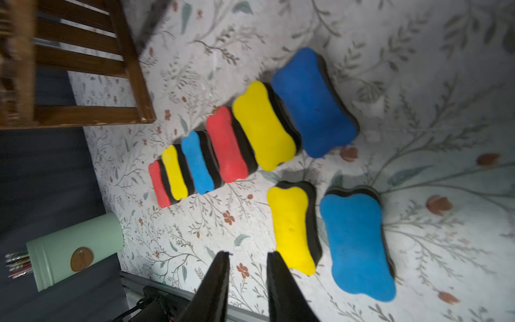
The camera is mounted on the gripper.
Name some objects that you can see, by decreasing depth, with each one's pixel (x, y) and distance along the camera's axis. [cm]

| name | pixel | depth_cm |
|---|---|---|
| light green cylindrical container | [54, 257] | 38.8 |
| yellow whiteboard eraser | [180, 180] | 24.6 |
| yellow whiteboard eraser | [272, 142] | 15.3 |
| yellow whiteboard eraser | [292, 205] | 14.9 |

